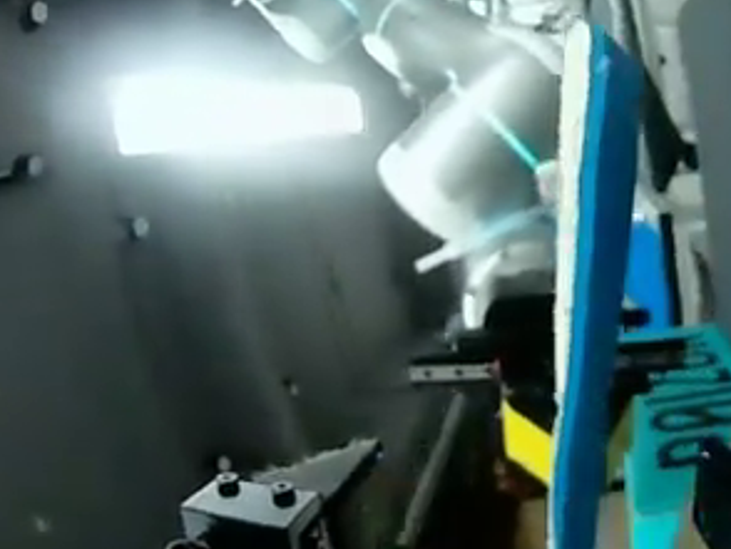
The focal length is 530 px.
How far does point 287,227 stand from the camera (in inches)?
145.72

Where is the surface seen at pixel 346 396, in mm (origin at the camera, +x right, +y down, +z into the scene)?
(-180, 969, 4199)

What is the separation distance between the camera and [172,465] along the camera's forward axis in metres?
2.673

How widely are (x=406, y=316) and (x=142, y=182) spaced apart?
3157mm

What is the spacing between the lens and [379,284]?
4.776 metres

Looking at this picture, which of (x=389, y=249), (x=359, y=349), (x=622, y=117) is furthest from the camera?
(x=389, y=249)

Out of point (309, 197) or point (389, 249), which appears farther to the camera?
point (389, 249)

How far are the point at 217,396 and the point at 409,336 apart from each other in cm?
254.7

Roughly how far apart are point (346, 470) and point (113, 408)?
8.874ft

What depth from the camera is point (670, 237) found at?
118.1cm

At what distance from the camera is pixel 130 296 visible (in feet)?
8.347

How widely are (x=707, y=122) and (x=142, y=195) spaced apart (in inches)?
105.38

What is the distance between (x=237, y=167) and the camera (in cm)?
325.9

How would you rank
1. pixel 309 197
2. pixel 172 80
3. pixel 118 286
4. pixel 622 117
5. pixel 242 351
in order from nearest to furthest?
pixel 622 117, pixel 172 80, pixel 118 286, pixel 242 351, pixel 309 197

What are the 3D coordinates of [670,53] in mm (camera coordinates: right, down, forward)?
(691, -544, 1020)

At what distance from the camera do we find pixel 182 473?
272.1 centimetres

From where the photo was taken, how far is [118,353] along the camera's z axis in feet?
8.034

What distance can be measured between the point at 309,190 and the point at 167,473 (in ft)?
7.352

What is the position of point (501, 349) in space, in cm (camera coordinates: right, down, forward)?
(6.5, 3.7, 24.9)

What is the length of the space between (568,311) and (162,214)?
292.1 centimetres

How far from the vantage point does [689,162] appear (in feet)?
3.483

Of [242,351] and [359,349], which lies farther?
[359,349]

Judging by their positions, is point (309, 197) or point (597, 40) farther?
point (309, 197)
